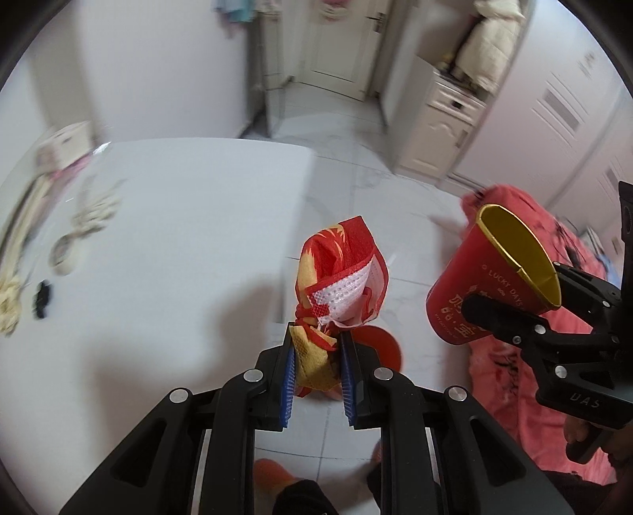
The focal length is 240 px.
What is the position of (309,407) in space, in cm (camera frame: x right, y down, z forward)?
(-1.8, 48.1, 77.0)

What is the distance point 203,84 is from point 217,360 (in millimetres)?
1160

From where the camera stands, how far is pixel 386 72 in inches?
73.06

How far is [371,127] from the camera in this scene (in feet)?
5.783

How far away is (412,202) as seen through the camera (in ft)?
4.401

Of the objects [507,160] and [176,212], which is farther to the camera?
[507,160]

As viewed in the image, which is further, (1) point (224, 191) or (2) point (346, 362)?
(1) point (224, 191)

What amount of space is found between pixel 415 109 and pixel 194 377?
153.9cm

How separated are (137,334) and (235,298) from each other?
0.305ft

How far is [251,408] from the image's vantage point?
6.7 centimetres

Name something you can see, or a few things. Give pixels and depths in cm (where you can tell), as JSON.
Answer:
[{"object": "pink cloth", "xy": [496, 390], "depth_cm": 63.2}, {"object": "white table", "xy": [178, 237], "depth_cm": 20.3}, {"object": "black clip", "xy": [41, 299]}, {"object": "mask", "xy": [344, 290], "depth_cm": 10.0}, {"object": "cup", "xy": [486, 285], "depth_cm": 10.2}]

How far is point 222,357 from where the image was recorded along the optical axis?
0.162 metres

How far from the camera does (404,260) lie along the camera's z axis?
112.6 cm

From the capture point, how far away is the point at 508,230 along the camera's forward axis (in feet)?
0.378

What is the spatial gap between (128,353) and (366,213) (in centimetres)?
123.0

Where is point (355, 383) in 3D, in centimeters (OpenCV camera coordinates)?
(1.3, 3.6, 7.2)

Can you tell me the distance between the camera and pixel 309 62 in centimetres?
190.0

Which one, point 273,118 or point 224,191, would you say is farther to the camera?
point 273,118
